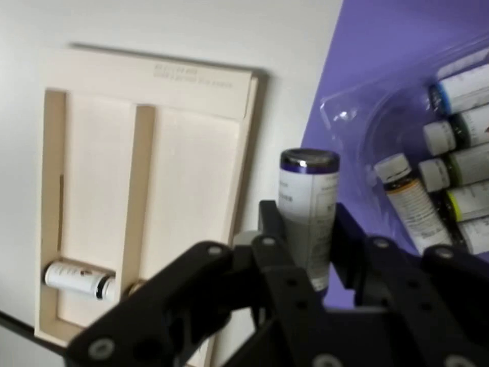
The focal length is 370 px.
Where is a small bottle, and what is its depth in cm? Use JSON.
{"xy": [409, 199], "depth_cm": 25.9}
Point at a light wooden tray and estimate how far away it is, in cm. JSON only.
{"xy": [146, 115], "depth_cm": 31.5}
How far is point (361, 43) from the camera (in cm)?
26.7
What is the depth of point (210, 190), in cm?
32.3
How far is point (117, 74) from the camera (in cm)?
29.4
